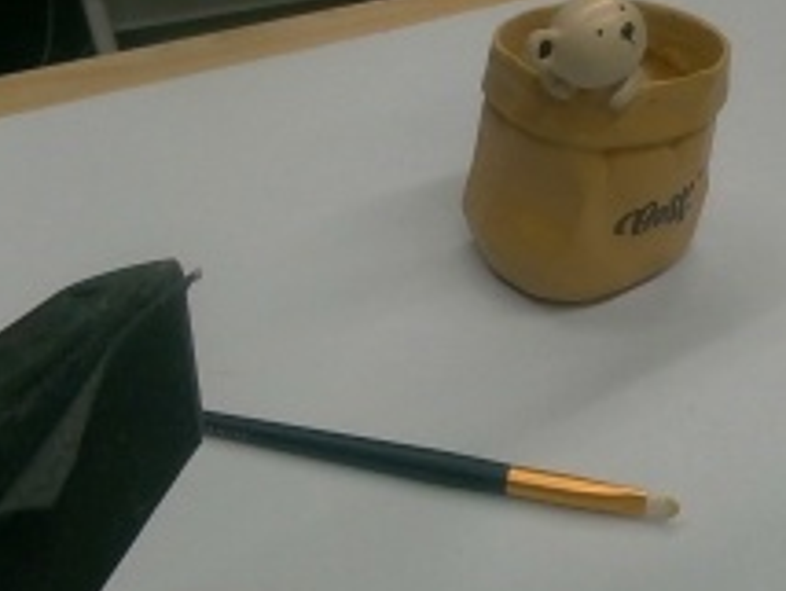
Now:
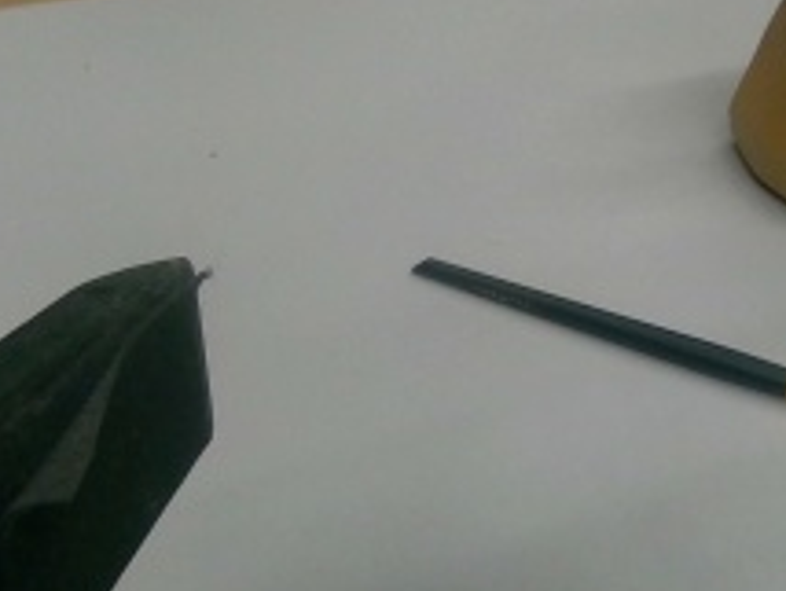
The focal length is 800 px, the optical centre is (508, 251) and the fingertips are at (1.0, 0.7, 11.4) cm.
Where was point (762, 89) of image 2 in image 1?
[482, 187]
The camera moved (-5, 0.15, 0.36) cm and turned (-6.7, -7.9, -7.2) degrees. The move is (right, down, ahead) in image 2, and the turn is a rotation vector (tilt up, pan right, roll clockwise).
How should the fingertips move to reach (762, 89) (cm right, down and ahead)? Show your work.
Same point in image 1: (482, 187)
Lens distortion: small
Corrected for the turn = (482, 187) rotated by (6.7, 7.9, 7.2) degrees = (607, 95)
Parallax in x = 607 - 762 = -155 px
Pixels from centre = 607 - 508 = 99 px
Depth = (focal length * move right - pixels from centre * move ahead) / parallax = (800 * (-5) - 99 * 0.36) / (-155) = (-4000 - 35.64) / (-155) = -4035.64 / (-155) = 26.0 cm
Right of the camera = (x - centre x) * depth / focal length = (762 - 508) * 26.0 / 800 = 8.3 cm
Down from the camera = (y - centre y) * depth / focal length = (89 - 251) * 26.0 / 800 = -5.3 cm
Offset = (right, down, depth) - fingertips = (8.3, -5.3, 26.0) - (1.0, 0.7, 11.4) = (7.3, -6.0, 14.6) cm
Between the fingers? no
